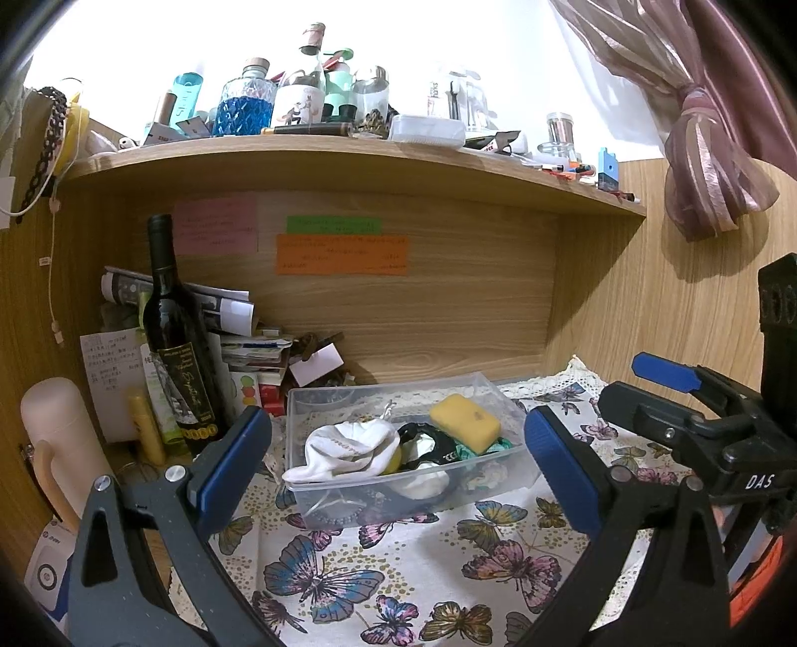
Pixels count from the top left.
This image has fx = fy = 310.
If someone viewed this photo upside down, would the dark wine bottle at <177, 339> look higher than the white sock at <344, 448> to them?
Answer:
no
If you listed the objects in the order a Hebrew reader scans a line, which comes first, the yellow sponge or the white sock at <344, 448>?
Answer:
the yellow sponge
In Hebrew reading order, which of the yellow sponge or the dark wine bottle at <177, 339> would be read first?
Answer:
the yellow sponge
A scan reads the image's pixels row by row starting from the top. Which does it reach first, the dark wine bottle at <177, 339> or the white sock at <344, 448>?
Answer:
the dark wine bottle
